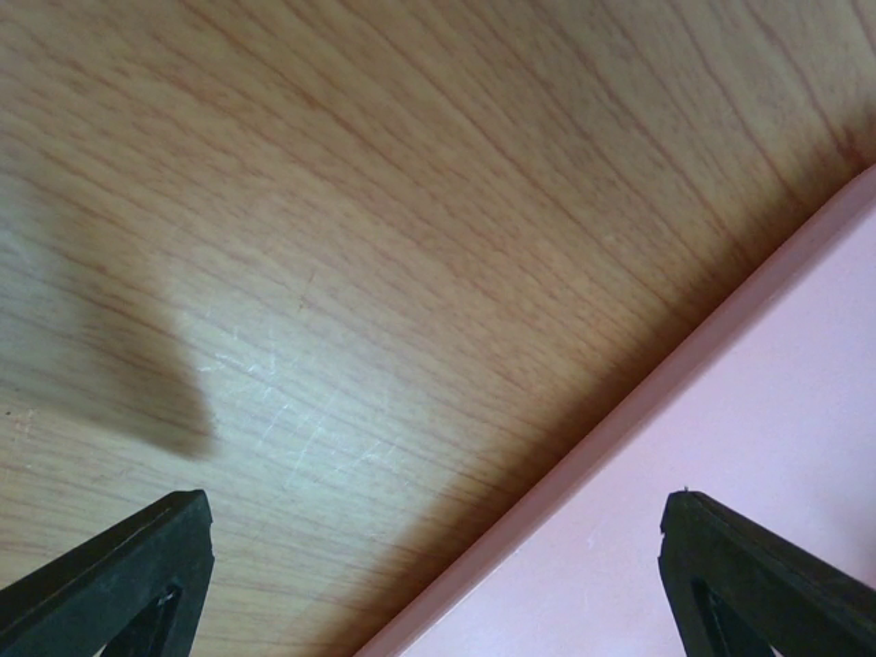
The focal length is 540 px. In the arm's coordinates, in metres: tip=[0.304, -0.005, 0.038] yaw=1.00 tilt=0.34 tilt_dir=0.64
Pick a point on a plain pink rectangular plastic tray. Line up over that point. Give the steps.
Plain pink rectangular plastic tray: at (756, 418)
Going straight down, the gripper lands at: (398, 429)
Error right in the image: about 0.105 m
Error up in the image: about -0.023 m (measured parallel to the ground, though from here the point appears above the landing spot)
Image right, in the arm's axes = (cos(yaw), sin(yaw)) = (cos(1.00), sin(1.00)) = (0.540, 0.841)
Image up, in the arm's axes = (-sin(yaw), cos(yaw)) = (-0.841, 0.540)
Move = error right * image right + error up * image up = 0.105 * (0.540, 0.841) + (-0.023) * (-0.841, 0.540) = (0.076, 0.076) m
Goal = tip + move = (0.304, -0.005) + (0.076, 0.076) = (0.380, 0.071) m
Distance to move = sqrt(0.076^2 + 0.076^2) = 0.107 m
Lined up already (within 0.02 m)? 0.107 >= 0.02, so no
